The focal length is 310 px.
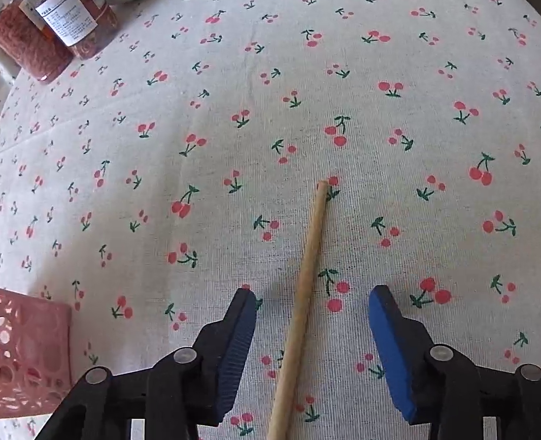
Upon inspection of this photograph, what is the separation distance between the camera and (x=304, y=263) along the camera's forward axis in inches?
5.16

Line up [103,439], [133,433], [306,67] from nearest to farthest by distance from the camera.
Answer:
[103,439]
[133,433]
[306,67]

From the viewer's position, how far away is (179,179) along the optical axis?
16.5cm

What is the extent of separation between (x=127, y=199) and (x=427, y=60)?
19.4cm

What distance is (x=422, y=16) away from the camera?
0.530 feet

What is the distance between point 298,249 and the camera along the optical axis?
0.446 ft

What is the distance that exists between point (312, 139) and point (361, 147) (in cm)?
2.4

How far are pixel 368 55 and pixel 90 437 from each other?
0.208 metres

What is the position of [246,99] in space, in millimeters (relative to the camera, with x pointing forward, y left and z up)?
(170, 15, 68)

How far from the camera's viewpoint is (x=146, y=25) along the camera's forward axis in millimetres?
229

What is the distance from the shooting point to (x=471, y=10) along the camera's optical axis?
0.154 metres

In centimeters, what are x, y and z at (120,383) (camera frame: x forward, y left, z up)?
(7.4, 4.5, -4.6)

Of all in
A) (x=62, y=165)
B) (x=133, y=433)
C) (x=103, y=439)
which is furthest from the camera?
(x=62, y=165)

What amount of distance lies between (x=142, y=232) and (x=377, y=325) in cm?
12.6

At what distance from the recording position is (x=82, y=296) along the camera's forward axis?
16.0 centimetres

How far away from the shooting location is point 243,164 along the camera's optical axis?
0.515 ft

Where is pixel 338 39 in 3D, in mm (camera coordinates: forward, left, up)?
(169, -39, 113)

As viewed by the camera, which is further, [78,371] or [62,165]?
[62,165]

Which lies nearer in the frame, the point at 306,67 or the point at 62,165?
the point at 306,67

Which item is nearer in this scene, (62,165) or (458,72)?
(458,72)

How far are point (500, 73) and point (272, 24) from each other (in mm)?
154

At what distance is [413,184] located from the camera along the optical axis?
13.1 cm

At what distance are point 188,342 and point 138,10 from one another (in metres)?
0.302
